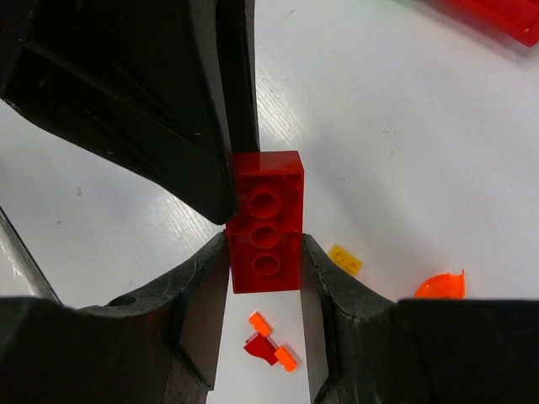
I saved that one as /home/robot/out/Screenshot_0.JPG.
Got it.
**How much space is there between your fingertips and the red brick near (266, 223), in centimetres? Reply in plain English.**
Distance from the claw tips to the red brick near (266, 223) is estimated at 1.9 cm.

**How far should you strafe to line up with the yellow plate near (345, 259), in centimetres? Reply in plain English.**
The lateral shift required before the jaws line up with the yellow plate near (345, 259) is 7.4 cm to the right.

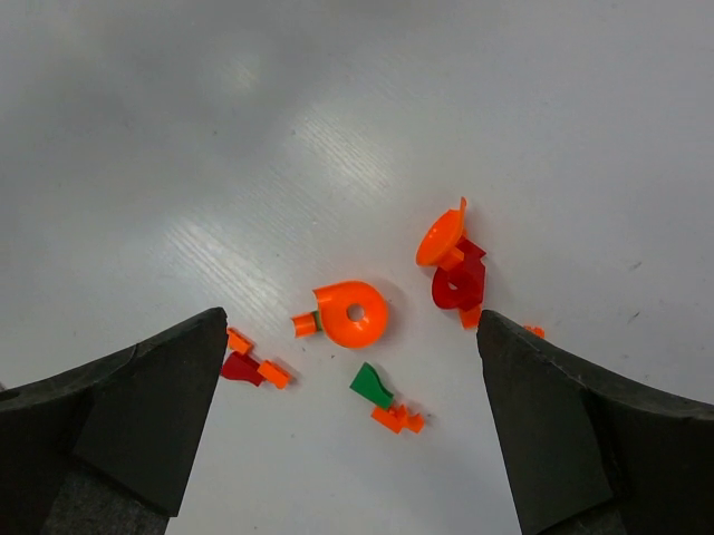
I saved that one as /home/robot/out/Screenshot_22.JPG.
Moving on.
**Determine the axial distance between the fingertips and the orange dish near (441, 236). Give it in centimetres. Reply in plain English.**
In the gripper's forward direction, the gap from the tips to the orange dish near (441, 236) measures 13.5 cm.

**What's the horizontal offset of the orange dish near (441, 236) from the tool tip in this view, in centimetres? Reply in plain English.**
The lateral shift required before the jaws line up with the orange dish near (441, 236) is 5.8 cm to the right.

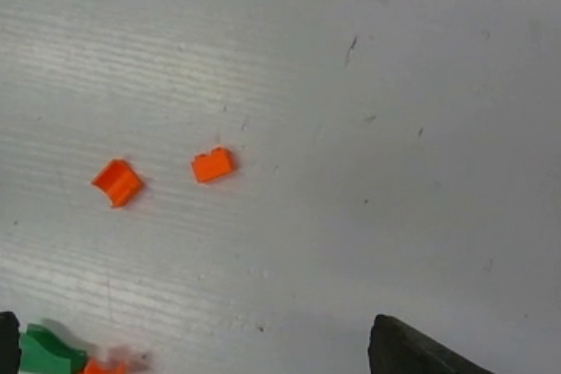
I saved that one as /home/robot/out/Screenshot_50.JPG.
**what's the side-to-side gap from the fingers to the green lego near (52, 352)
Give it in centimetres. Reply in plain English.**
Compared with the fingertips, the green lego near (52, 352) sits off to the side by 7.1 cm to the left.

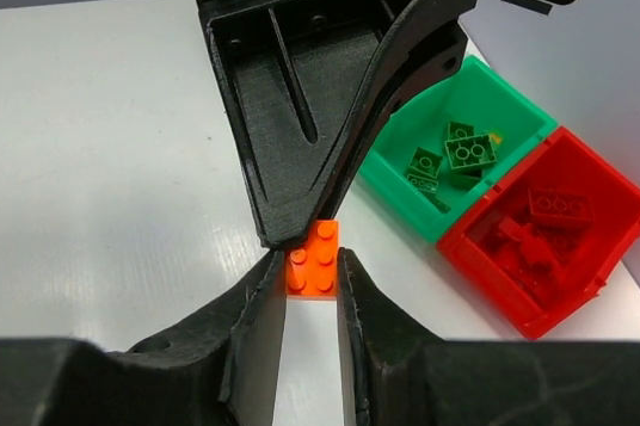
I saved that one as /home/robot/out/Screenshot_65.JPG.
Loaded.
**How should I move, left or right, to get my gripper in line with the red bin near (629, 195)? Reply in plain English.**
Measured against the claw, the red bin near (629, 195) lies right.

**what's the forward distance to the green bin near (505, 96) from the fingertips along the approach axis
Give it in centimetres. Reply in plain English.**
Projected onto the approach axis, the distance from the fingertips to the green bin near (505, 96) comes to 32.1 cm.

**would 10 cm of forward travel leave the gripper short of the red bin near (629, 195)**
Yes

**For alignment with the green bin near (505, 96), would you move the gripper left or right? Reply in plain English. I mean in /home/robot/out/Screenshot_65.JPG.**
The side of the gripper that the green bin near (505, 96) is on is the right.

